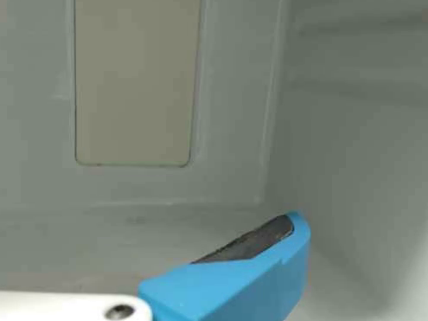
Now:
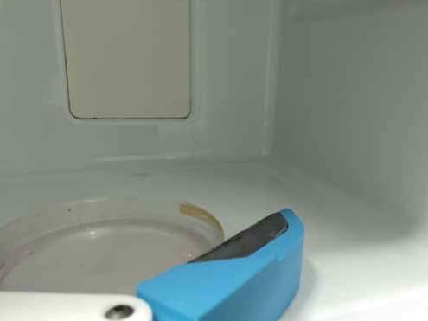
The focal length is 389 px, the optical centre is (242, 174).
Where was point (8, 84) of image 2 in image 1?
[14, 146]
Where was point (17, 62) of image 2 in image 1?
[25, 127]
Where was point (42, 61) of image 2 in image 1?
[49, 127]
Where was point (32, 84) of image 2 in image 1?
[37, 147]
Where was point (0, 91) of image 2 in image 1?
[6, 151]
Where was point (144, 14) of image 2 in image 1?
[148, 90]
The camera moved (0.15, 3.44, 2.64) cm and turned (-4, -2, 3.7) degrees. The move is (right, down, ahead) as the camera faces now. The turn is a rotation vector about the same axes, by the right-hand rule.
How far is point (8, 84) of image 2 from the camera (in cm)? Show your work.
Same point in image 1: (14, 146)
Lens distortion: small
Without the rotation = (14, 146) rotated by (4, 2, -3.7) degrees = (28, 134)
Disparity in y = 134 − 84 = 50 px
Pixels from centre = 134 − 174 = -40 px
Depth = (focal length × move down − pixels from centre × move ahead) / disparity = (389 × 3.44 − (-40) × 2.64) / 50 = (1338.16 − (-105.6)) / 50 = 1443.76 / 50 = 28.9 cm
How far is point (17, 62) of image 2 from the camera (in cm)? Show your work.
Same point in image 1: (25, 127)
Lens distortion: small
Without the rotation = (25, 127) rotated by (4, 2, -3.7) degrees = (37, 114)
Disparity in y = 114 − 62 = 52 px
Pixels from centre = 114 − 174 = -60 px
Depth = (focal length × move down − pixels from centre × move ahead) / disparity = (389 × 3.44 − (-60) × 2.64) / 52 = (1338.16 − (-158.4)) / 52 = 1496.56 / 52 = 28.8 cm
